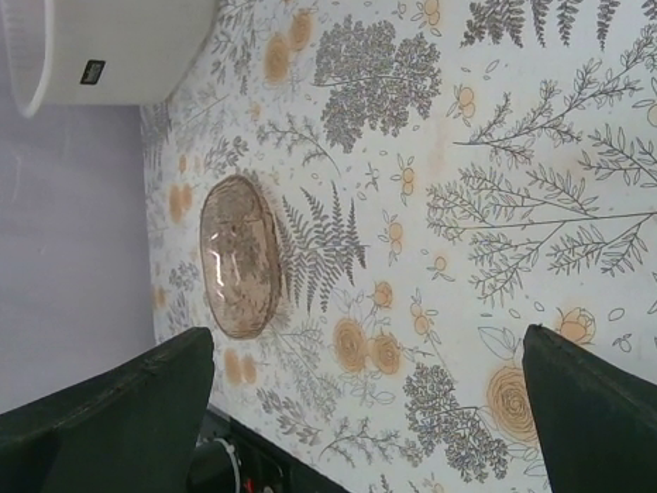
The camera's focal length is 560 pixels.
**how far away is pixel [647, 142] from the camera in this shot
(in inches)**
~8.5 in

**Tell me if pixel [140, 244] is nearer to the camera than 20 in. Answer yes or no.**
no

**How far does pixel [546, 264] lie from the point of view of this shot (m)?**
~0.259 m

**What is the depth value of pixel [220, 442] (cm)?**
~56.9 cm

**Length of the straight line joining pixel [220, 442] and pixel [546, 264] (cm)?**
~42.3 cm

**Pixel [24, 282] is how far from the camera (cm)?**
~73.5 cm

